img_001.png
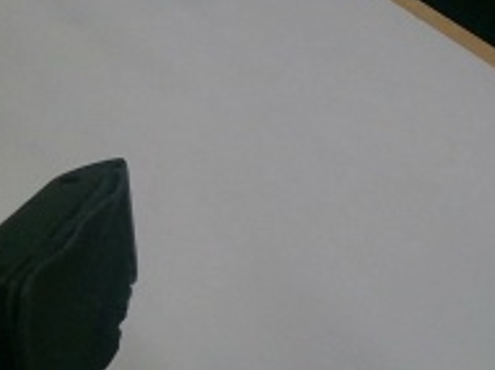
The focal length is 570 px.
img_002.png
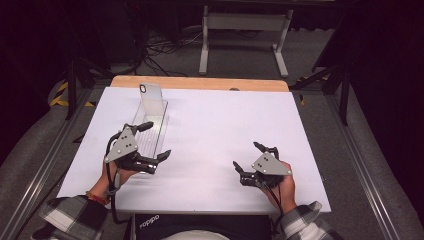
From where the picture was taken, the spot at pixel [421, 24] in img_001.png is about 17 inches away.
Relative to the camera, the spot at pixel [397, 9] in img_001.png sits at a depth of 18 inches.
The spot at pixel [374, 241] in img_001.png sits 10 inches from the camera.
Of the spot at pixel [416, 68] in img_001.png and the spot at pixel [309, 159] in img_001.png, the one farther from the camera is the spot at pixel [416, 68] in img_001.png.
